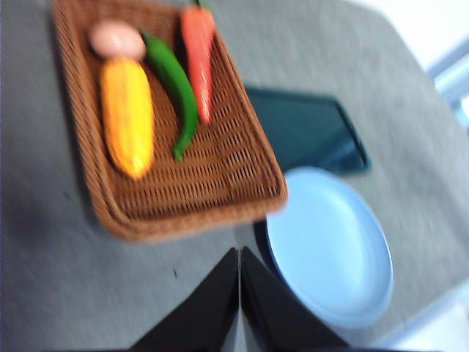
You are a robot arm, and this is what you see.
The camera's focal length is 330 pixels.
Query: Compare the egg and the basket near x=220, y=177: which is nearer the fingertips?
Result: basket
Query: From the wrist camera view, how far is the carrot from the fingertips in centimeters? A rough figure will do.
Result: 34
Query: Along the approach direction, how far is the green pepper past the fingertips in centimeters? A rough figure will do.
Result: 30
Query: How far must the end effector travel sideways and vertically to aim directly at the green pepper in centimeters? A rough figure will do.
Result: left: 8 / up: 3
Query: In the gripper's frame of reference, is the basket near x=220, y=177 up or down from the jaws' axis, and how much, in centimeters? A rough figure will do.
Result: down: 7
